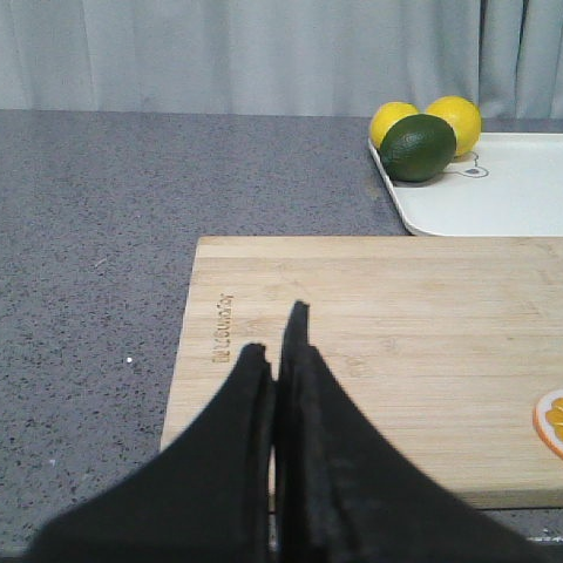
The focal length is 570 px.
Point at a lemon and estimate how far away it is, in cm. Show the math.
Pixel: (455, 110)
Endpoints: (443, 98), (475, 144)
Apparent span = √((475 - 443)² + (144 - 98)²) = 56 px
True span ≈ 6.3 cm
Distance = focal length · true span / apparent span = 570 · 6.3 / 56 = 64.1 cm
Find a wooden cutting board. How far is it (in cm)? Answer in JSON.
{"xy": [445, 334], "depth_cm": 36.1}
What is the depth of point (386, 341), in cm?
35.4
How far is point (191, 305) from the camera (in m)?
0.380
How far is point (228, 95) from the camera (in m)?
0.788
